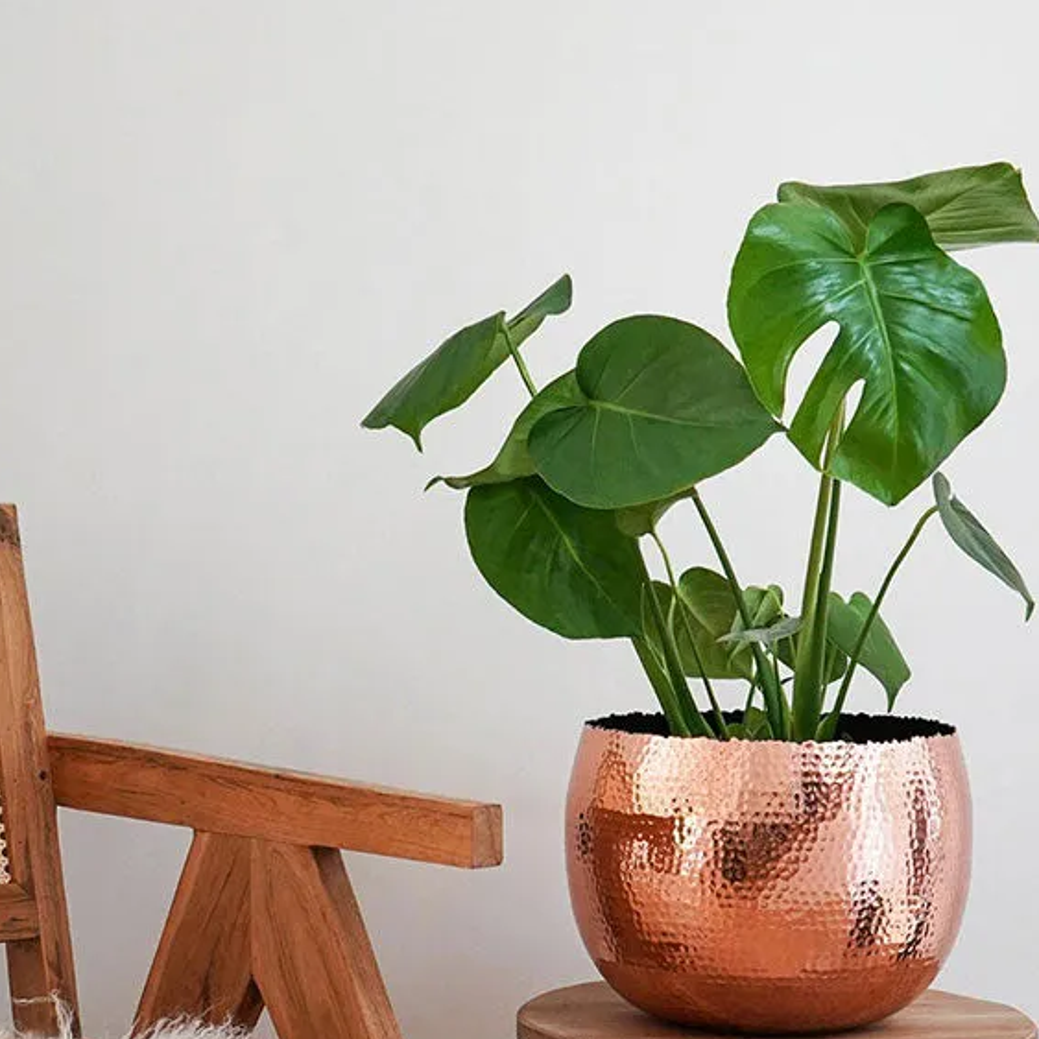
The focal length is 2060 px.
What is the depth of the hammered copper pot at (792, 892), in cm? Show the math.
Edge pixels: (566, 872), (972, 872)
Actual size ≈ 29.1 cm
Size in the image = 972 - 566 = 406 px
Depth = focal length · actual size / size in the image = 2060 · 29.1 / 406 = 147.7 cm
